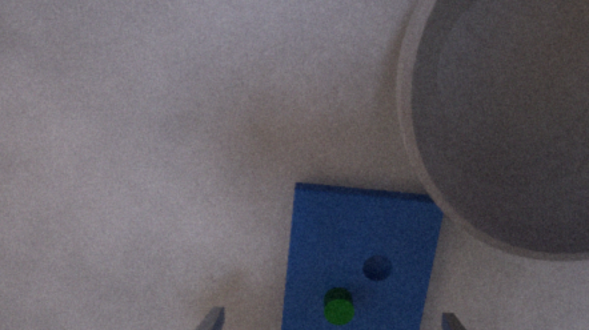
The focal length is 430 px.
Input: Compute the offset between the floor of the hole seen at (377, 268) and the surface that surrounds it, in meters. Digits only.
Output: 0.007
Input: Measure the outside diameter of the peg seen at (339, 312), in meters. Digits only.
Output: 0.013
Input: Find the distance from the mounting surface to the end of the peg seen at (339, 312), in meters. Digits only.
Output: 0.009
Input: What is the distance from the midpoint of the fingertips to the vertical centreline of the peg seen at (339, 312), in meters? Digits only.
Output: 0.028
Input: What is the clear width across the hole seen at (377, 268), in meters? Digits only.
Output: 0.013
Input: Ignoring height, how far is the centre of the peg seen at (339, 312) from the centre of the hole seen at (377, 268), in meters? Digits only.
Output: 0.024
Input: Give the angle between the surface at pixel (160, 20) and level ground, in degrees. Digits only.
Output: 0
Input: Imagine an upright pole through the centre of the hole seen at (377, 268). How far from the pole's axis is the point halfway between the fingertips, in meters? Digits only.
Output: 0.025
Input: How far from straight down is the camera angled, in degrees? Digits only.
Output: 18
